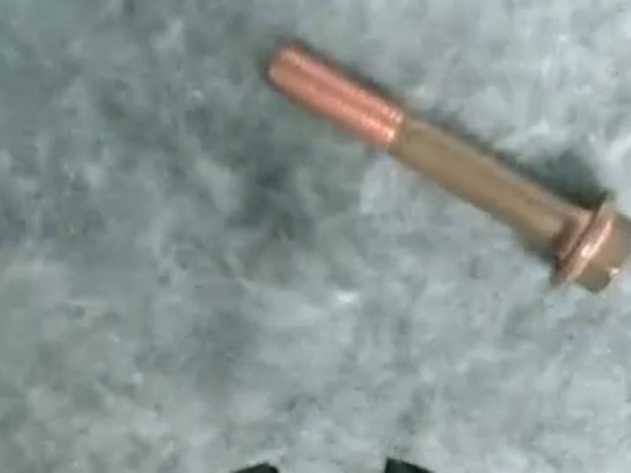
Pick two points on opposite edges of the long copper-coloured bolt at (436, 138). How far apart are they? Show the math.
Real size ≈ 7.5 cm
Endpoints: (291, 41), (625, 264)
Apparent size = √((625 - 291)² + (264 - 41)²) = 402 px
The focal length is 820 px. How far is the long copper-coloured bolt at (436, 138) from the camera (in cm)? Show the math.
Depth = focal length × real size / apparent size = 820 × 7.5 / 402 = 15.3 cm
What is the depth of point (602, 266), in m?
0.149
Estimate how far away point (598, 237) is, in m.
0.147
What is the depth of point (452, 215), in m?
0.160
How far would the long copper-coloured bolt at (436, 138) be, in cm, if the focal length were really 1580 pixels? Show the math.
Depth = focal length × real size / apparent size = 1580 × 7.5 / 402 = 29.5 cm
